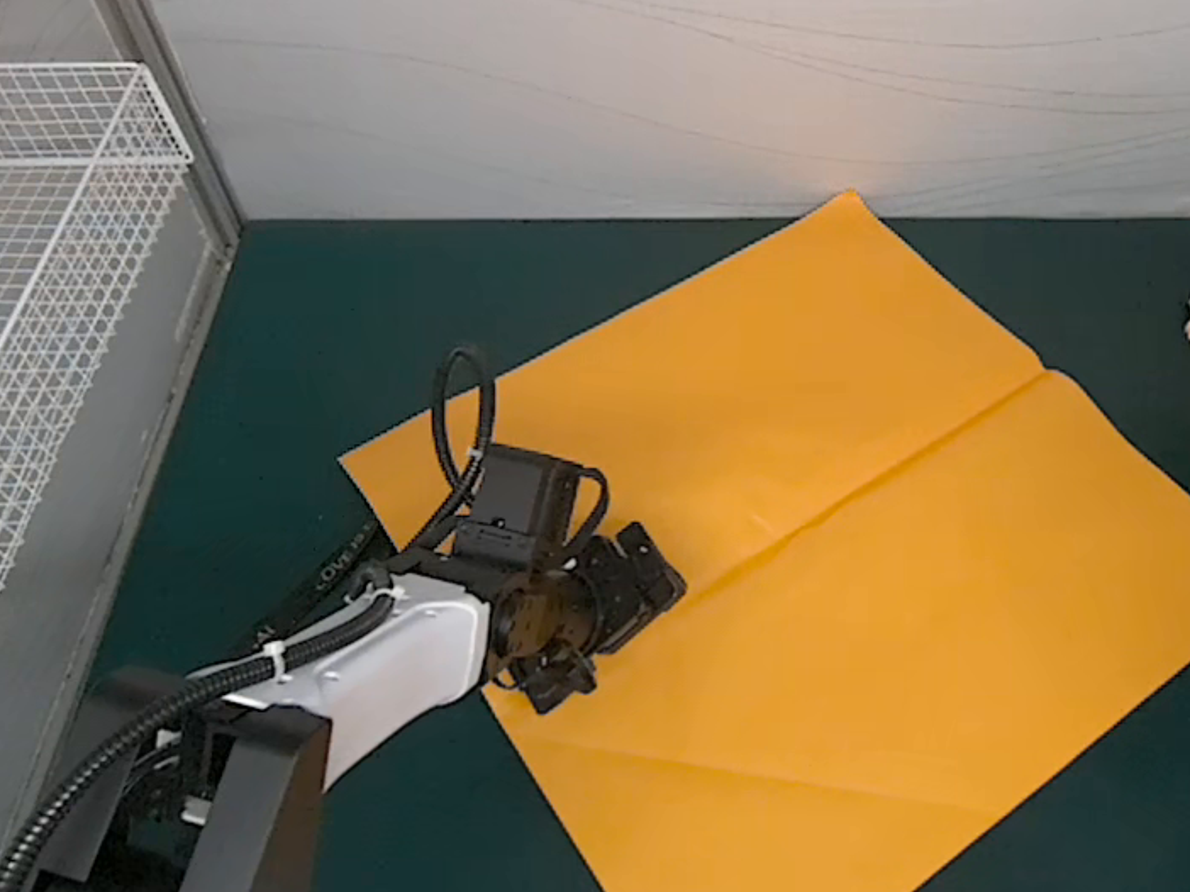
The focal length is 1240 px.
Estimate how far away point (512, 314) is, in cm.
116.1
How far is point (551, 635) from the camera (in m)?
0.78
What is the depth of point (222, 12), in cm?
107.4
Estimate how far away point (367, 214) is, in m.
1.25
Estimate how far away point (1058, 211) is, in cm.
129.8
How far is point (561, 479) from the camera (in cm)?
77.2
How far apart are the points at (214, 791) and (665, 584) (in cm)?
38.4
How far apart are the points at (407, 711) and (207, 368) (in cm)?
65.0
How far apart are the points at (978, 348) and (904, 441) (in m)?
0.14
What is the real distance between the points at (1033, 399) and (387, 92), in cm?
65.4
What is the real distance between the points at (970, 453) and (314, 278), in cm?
64.9
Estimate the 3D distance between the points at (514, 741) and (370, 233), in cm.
56.6
